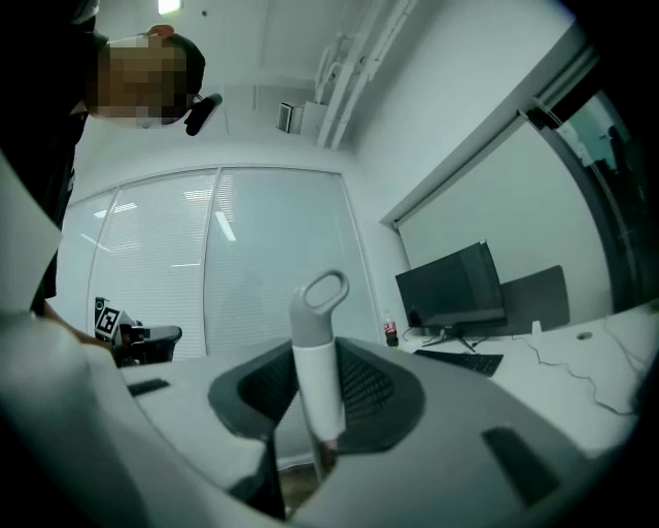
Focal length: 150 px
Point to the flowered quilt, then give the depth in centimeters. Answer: Not in this picture
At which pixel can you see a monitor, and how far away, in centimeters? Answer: (450, 290), 64.4 cm
